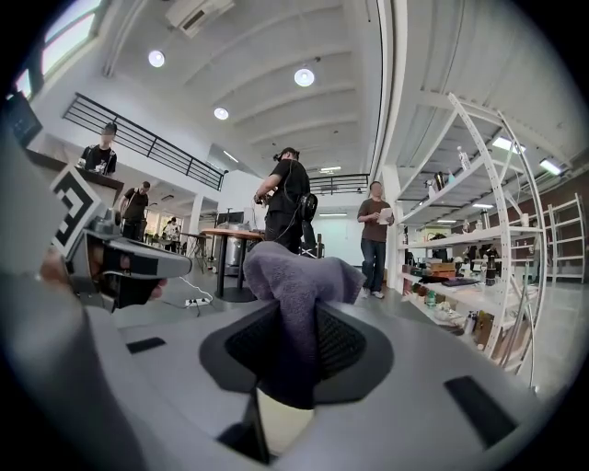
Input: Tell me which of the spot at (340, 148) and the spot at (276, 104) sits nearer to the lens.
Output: The spot at (276, 104).
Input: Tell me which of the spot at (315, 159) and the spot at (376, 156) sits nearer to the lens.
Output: The spot at (376, 156).
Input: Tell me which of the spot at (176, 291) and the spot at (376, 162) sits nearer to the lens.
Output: The spot at (176, 291).
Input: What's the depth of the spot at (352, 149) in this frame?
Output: 577 centimetres.
